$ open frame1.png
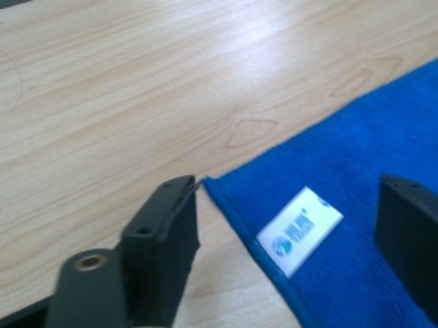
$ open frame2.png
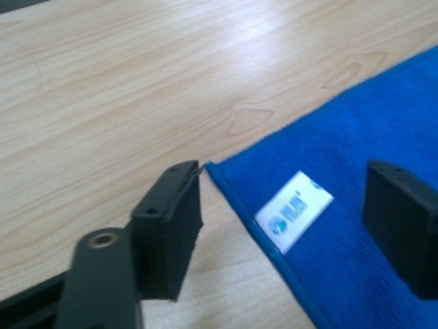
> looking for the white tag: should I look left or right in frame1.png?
right
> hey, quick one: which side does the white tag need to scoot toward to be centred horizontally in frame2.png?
left
